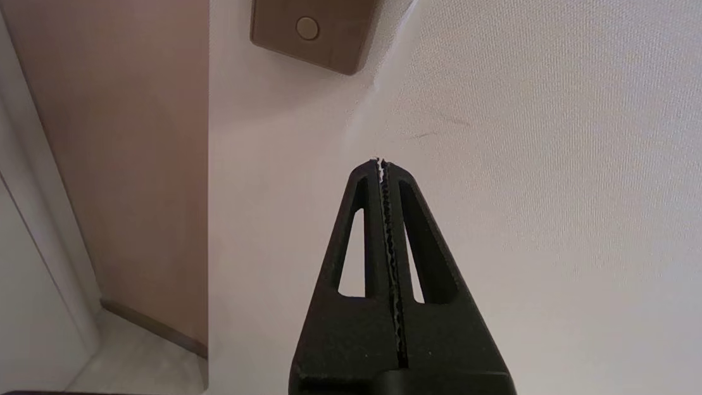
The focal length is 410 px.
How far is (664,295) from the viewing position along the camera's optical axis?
1.052 ft

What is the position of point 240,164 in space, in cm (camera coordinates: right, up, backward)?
(-9.3, 2.8, -34.0)

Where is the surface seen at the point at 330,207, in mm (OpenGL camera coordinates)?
(-18, -9, -346)

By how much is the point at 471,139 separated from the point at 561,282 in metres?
0.161

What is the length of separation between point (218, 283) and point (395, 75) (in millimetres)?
349

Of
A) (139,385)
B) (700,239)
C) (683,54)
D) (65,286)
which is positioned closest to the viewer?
(683,54)

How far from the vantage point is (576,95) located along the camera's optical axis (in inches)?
9.20

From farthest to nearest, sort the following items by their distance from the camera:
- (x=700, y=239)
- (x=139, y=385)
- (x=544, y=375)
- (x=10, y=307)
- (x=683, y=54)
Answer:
(x=139, y=385) > (x=10, y=307) > (x=544, y=375) > (x=700, y=239) > (x=683, y=54)

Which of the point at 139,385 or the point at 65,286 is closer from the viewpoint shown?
the point at 65,286

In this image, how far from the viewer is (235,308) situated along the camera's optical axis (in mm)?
519

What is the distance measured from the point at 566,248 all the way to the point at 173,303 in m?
0.770

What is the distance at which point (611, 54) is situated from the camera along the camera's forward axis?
0.706 feet

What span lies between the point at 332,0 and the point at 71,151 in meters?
0.552

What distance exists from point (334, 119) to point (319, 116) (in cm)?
1.1

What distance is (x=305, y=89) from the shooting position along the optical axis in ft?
0.900

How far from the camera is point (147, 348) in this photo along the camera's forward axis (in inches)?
35.57

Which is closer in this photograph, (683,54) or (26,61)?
(683,54)

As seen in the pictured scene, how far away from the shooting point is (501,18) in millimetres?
217

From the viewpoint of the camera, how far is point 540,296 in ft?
1.172

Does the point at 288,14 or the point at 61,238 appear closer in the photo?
the point at 288,14

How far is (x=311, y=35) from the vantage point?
233 mm

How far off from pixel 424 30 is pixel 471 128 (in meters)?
0.071

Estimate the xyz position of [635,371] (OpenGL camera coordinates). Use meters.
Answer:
(0.277, -0.169, -0.398)
